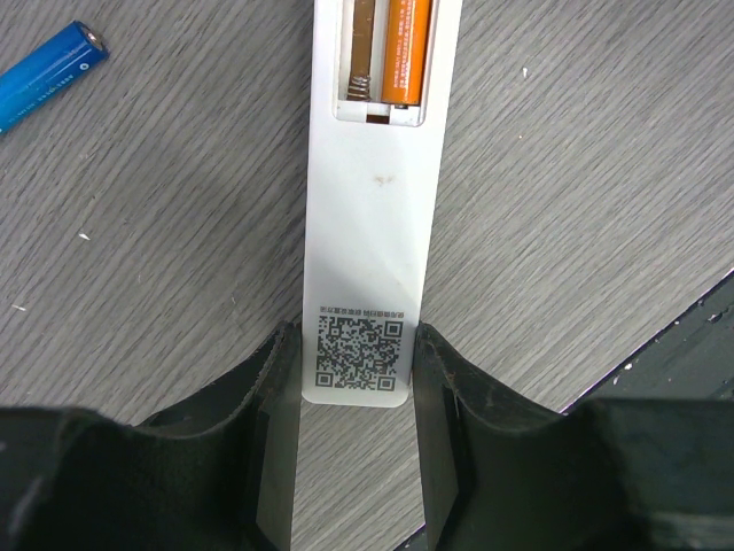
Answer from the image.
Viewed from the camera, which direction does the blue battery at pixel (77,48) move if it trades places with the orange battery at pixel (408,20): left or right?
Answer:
right
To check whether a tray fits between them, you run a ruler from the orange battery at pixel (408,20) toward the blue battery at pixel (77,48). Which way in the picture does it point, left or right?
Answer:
left
